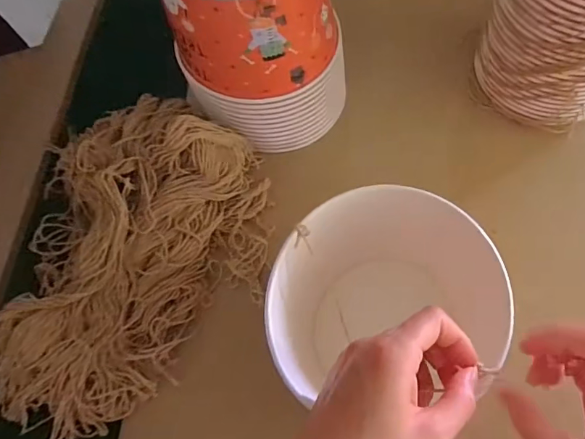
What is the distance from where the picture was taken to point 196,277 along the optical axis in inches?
17.92

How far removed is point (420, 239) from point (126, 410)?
29.1 cm

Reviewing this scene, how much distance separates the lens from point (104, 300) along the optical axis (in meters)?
0.44

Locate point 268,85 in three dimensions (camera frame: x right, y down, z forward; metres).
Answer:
(-0.019, -0.122, 0.418)

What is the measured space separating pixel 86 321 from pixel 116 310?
22mm

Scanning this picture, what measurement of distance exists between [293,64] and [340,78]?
112 mm

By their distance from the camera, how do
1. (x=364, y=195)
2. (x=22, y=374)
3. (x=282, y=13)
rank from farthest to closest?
(x=22, y=374), (x=282, y=13), (x=364, y=195)

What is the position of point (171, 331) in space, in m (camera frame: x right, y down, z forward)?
(-0.102, 0.098, 0.444)

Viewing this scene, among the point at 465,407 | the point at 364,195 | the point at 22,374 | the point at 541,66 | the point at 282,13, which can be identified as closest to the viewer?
the point at 465,407

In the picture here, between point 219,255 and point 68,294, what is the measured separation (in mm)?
126

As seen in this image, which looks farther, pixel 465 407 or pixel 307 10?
pixel 307 10

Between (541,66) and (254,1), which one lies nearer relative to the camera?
(254,1)

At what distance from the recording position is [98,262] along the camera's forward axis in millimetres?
443

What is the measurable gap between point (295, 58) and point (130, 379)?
311 millimetres

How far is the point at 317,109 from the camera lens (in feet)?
1.64

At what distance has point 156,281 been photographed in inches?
17.63

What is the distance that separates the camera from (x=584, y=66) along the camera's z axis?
0.38 meters

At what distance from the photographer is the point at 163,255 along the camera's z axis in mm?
449

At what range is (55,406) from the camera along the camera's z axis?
0.44 meters

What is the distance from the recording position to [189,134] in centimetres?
44.8

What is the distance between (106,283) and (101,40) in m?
0.37

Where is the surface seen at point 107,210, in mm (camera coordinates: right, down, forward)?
(-160, -10, 455)

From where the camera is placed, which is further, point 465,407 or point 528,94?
point 528,94
